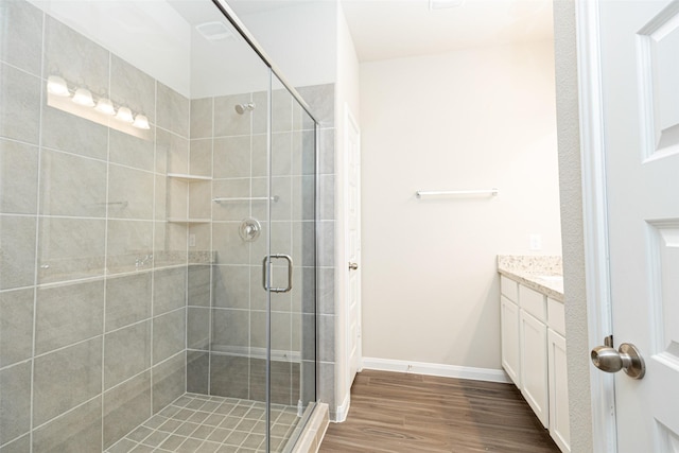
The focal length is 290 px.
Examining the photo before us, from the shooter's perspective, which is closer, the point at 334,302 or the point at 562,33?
the point at 562,33

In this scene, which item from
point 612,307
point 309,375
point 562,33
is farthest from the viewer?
point 309,375

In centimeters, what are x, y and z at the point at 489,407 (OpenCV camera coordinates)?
(105, 126, 201)

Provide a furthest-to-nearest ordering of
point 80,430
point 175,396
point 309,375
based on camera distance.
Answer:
point 309,375, point 175,396, point 80,430

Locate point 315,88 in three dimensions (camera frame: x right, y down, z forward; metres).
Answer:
(-0.16, -0.93, 1.95)

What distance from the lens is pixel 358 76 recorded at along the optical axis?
2713 millimetres

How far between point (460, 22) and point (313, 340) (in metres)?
2.57

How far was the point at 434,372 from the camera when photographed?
2496 millimetres

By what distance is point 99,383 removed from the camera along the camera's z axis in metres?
1.01

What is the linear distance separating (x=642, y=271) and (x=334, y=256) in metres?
1.48

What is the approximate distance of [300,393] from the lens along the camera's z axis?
67.0 inches

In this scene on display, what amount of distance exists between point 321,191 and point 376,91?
136 centimetres

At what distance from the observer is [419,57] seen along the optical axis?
2629 mm

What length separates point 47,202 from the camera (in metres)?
0.83

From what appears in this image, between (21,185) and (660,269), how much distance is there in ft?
4.94

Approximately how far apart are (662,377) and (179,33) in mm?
2001

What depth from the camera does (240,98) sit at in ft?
4.50

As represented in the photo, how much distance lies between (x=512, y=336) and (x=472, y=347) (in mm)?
439

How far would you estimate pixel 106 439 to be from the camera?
3.38 feet

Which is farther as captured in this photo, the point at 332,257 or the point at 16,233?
the point at 332,257

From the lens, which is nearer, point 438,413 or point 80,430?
point 80,430

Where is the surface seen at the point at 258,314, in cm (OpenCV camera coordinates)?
(-39, 43, 140)

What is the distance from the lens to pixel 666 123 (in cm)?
54
